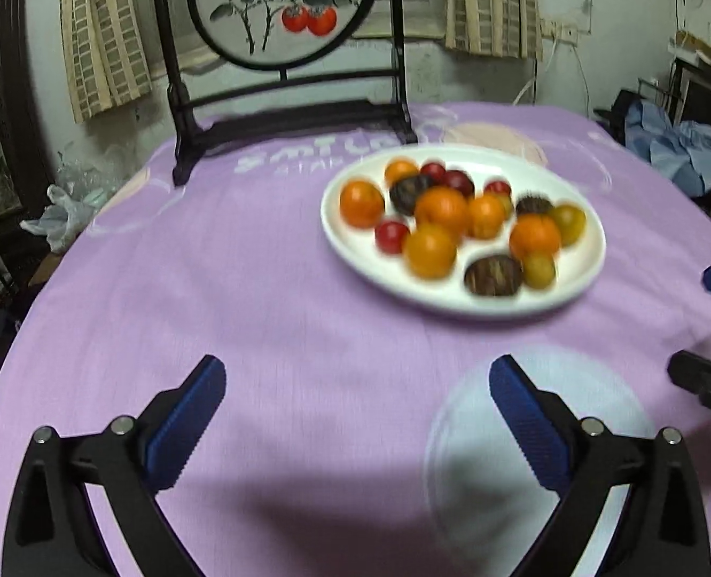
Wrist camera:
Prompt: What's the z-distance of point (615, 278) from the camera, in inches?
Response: 9.0 in.

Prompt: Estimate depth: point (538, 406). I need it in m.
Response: 0.078 m.

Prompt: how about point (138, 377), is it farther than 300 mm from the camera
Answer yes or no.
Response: No.

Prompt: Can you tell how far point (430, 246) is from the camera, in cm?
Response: 21.9 cm.

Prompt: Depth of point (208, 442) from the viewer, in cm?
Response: 16.4 cm.

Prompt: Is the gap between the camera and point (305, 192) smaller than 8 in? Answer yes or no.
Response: No.

